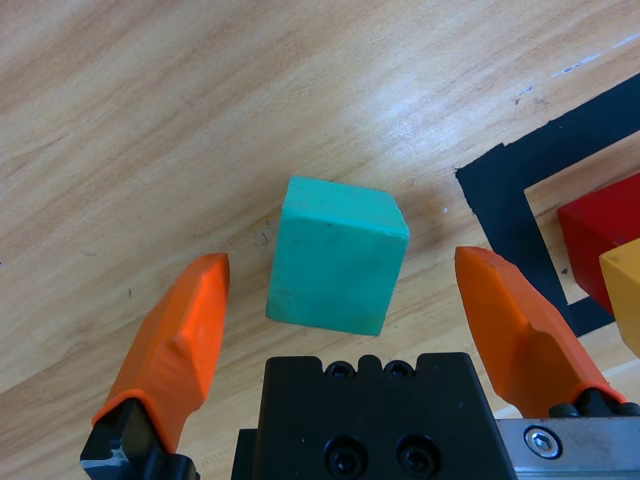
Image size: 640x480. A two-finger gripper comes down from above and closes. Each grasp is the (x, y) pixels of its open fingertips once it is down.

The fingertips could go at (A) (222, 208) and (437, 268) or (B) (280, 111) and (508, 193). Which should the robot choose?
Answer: A

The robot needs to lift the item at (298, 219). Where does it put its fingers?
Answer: [[252, 225], [411, 253]]

